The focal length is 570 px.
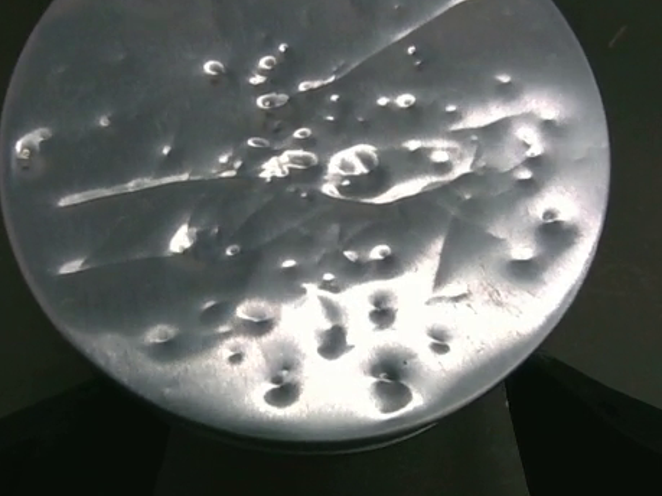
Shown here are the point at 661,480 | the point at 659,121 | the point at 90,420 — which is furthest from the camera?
the point at 659,121

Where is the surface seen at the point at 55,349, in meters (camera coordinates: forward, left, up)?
(0.170, 0.084, -0.031)

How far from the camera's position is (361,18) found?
92 millimetres

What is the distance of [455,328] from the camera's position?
81mm

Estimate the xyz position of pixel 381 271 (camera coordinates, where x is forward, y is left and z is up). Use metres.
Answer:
(0.083, -0.007, -0.004)

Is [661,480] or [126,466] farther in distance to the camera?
[126,466]

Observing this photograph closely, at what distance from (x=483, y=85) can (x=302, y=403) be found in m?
0.057

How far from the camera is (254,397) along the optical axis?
0.077m

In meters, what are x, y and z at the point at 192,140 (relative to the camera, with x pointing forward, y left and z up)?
(0.087, 0.021, 0.016)

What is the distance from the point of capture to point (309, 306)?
0.081m

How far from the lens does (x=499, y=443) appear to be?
16.3 centimetres

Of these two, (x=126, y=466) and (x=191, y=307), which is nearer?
(x=191, y=307)

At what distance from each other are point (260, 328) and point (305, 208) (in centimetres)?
1.9

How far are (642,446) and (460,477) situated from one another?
0.090m

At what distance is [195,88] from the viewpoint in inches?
3.50

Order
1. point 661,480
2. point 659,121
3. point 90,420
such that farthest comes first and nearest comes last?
point 659,121 > point 90,420 > point 661,480

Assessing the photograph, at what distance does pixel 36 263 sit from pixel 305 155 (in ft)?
0.139

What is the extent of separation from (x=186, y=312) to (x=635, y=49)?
0.195m

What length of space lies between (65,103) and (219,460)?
111 millimetres

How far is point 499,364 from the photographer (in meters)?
0.081

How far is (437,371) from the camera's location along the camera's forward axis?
80 mm

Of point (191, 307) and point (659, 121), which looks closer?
point (191, 307)

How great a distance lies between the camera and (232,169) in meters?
0.085
